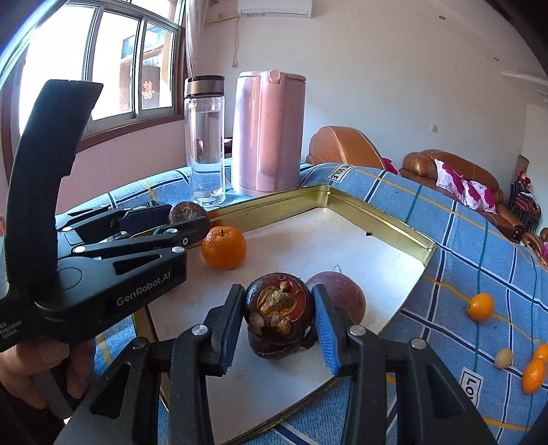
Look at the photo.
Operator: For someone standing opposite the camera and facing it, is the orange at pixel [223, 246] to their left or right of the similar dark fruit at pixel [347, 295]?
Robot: Right
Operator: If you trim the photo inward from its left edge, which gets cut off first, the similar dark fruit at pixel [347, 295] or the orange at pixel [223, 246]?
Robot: The orange
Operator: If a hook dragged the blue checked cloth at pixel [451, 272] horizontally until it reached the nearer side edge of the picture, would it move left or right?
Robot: Right
